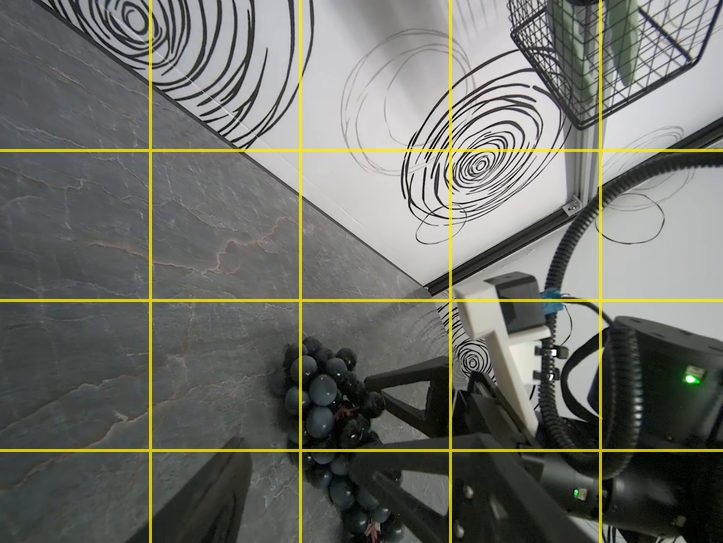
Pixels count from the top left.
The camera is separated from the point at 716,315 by 0.570 m.
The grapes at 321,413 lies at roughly 0.199 m from the camera.
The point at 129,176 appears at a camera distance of 0.213 m.
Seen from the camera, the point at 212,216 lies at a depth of 0.261 m.
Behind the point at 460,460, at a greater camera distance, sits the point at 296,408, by 0.056 m.
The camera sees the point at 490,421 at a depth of 0.177 m.
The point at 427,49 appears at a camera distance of 0.376 m.
